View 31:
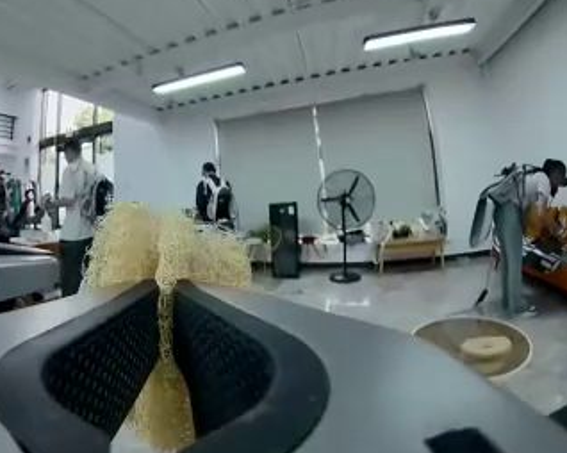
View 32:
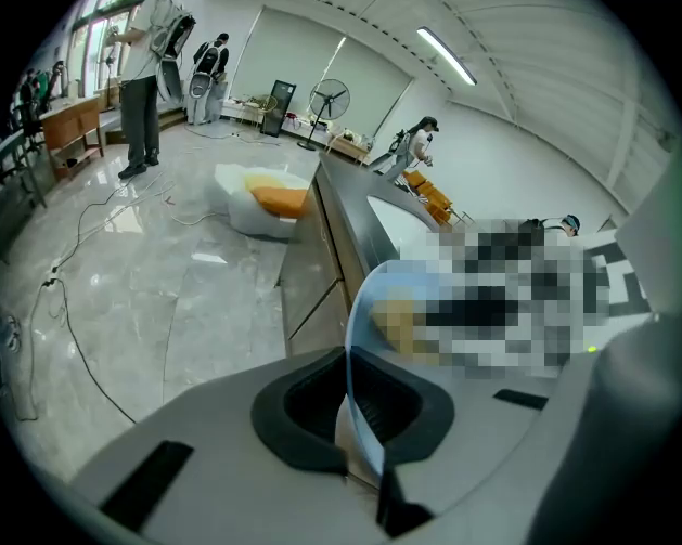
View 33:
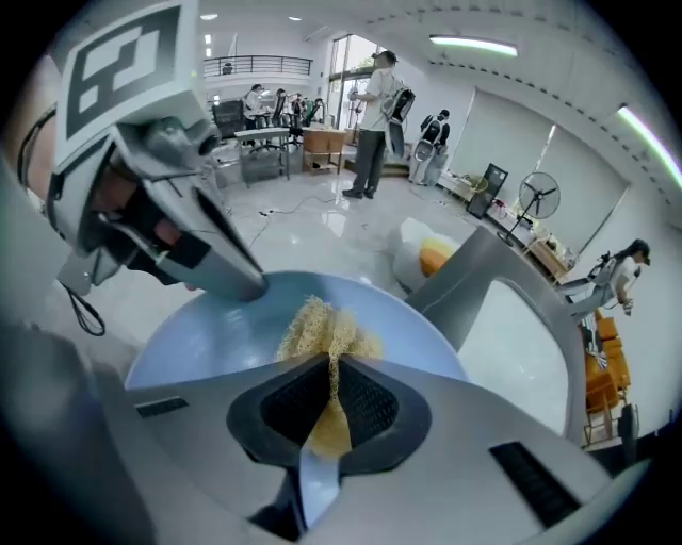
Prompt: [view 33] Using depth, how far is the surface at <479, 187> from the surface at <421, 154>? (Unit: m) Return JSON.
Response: {"result_m": 1.26}

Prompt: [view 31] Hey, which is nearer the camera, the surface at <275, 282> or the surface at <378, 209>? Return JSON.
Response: {"result": "surface at <275, 282>"}

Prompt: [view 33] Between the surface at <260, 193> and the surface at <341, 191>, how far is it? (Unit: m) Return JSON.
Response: {"result_m": 1.10}

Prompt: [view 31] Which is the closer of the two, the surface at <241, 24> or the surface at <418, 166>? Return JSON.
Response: {"result": "surface at <241, 24>"}

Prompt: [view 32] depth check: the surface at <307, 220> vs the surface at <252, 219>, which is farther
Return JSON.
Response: {"result": "surface at <252, 219>"}

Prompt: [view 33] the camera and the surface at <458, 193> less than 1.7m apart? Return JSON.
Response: {"result": false}

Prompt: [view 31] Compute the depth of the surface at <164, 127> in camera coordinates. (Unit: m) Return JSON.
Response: {"result_m": 4.23}

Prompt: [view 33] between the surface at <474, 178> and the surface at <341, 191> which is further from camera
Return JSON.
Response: {"result": "surface at <474, 178>"}

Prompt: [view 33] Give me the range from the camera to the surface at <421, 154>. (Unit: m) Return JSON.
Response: {"result_m": 2.53}

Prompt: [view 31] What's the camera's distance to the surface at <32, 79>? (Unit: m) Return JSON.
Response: {"result_m": 1.69}

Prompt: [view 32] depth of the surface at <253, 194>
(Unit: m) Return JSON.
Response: {"result_m": 0.75}

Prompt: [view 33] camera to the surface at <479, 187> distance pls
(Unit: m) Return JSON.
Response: {"result_m": 2.21}

